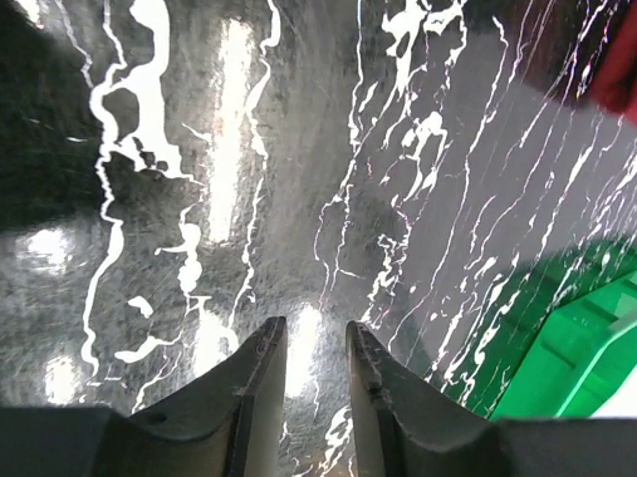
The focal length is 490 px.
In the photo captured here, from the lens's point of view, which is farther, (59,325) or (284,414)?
(284,414)

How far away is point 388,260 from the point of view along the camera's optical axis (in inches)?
10.05

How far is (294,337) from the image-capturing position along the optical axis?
237 millimetres

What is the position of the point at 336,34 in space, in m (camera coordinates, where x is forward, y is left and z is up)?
(0.166, -0.006, 0.067)

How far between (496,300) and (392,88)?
0.818 ft

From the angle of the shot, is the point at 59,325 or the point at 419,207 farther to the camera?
the point at 419,207

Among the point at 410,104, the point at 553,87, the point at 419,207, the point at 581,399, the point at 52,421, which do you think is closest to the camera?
the point at 52,421

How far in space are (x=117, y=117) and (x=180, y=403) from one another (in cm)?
8.6

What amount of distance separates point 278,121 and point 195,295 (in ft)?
0.231

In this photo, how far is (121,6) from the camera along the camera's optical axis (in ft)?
0.399

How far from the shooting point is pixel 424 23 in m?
0.188

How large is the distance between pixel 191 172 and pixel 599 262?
1.686 ft

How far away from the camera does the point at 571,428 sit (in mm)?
33

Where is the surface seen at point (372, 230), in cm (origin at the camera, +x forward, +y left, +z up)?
(23.3, -2.6, 0.4)

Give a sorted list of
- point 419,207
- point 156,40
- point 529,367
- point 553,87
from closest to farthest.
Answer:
point 156,40
point 419,207
point 553,87
point 529,367

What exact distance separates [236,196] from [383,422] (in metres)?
0.115

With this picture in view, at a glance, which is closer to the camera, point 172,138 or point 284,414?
point 172,138

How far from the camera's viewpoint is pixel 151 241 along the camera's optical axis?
0.159m

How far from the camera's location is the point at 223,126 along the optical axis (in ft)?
0.510

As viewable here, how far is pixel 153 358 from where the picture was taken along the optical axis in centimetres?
18.4

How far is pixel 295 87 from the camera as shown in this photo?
0.166 meters

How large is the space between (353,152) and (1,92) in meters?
0.121

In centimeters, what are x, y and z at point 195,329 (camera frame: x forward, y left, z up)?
(19.1, 4.8, -3.6)
